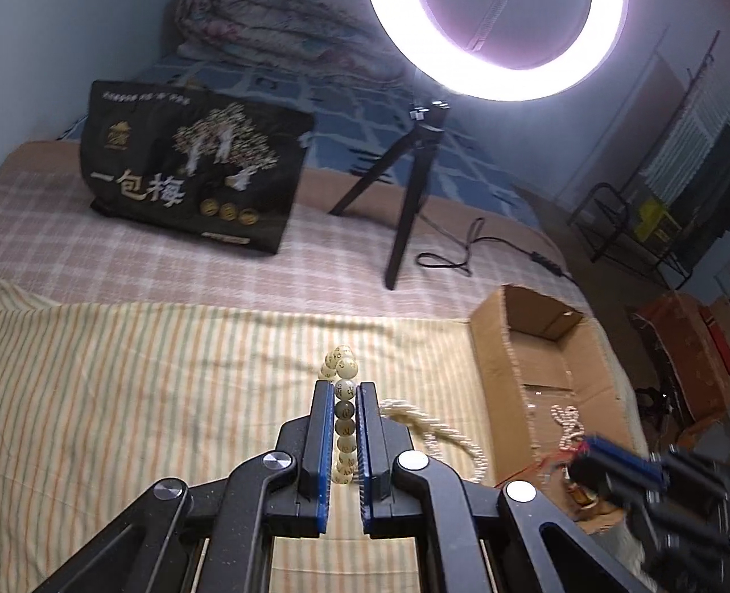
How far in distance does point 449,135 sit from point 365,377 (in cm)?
90.8

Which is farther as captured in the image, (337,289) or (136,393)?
(337,289)

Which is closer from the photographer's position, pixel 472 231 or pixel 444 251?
pixel 444 251

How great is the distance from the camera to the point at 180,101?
0.25 m

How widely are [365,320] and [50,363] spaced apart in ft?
0.93

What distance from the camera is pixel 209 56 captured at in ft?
2.47

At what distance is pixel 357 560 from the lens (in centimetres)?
19.5

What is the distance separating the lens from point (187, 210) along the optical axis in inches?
11.82

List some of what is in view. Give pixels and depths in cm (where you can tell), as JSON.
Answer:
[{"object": "box", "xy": [540, 365], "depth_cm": 38.7}, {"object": "cream bead bracelet", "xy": [344, 416]}, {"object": "striped cloth", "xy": [114, 411], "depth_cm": 19.5}, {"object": "black bag", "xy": [193, 183], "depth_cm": 28.8}, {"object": "white pearl necklace", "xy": [432, 428]}, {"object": "tripod", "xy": [415, 172], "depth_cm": 34.1}]

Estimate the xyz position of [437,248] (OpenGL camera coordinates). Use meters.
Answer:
(0.100, 0.065, -0.474)

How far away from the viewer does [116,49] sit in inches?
18.30

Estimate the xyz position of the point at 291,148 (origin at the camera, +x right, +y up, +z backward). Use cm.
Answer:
(-6.3, 13.2, -28.7)

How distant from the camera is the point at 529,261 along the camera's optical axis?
1.839 ft

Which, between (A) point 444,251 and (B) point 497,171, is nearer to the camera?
(A) point 444,251

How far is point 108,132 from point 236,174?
5.71 inches

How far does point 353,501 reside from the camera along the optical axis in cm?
22.4

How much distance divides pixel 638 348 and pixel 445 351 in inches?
62.45

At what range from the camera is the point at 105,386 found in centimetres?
20.2
